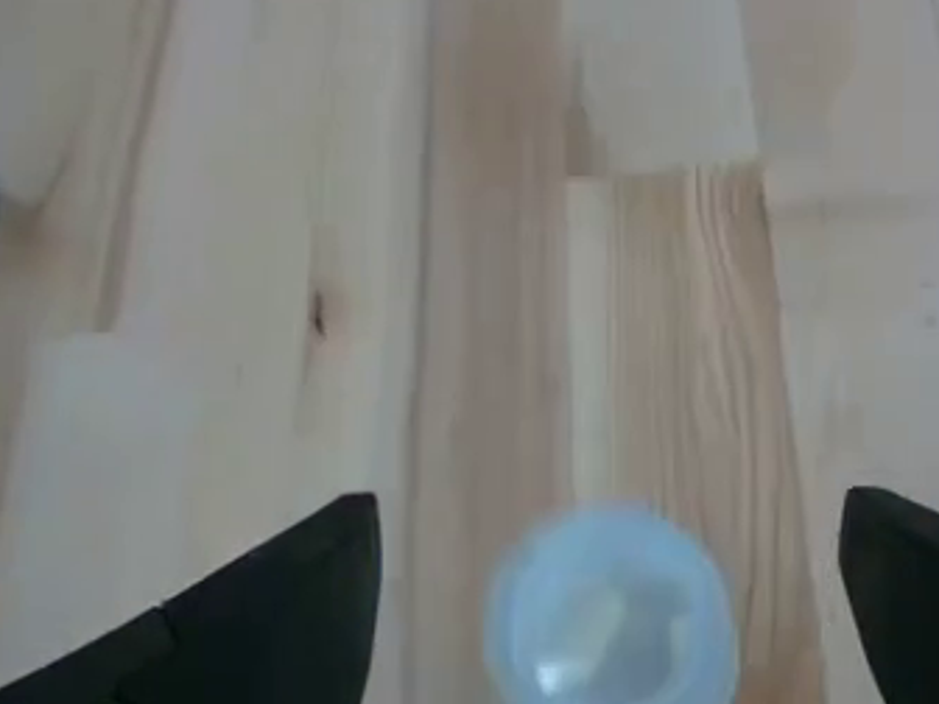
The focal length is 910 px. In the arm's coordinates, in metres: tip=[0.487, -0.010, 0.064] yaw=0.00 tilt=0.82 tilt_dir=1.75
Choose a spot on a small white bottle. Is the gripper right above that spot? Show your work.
Small white bottle: at (607, 638)
Where the gripper would land: (614, 550)
Error right in the image ~ -0.001 m
Error up in the image ~ -0.010 m
Image right, in the arm's axes = (cos(yaw), sin(yaw)) = (cos(0.00), sin(0.00)) = (1.000, 0.000)
Image up, in the arm's axes = (-sin(yaw), cos(yaw)) = (0.000, 1.000)
Move = error right * image right + error up * image up = -0.001 * (1.000, 0.000) + (-0.010) * (0.000, 1.000) = (-0.001, -0.010) m
New position = tip + move = (0.487, -0.010) + (-0.001, -0.010) = (0.486, -0.020) m
Distance to move = sqrt((-0.001)**2 + (-0.010)**2) = 0.010 m
Lined up (within 0.02 m)? 0.010 < 0.02, so yes
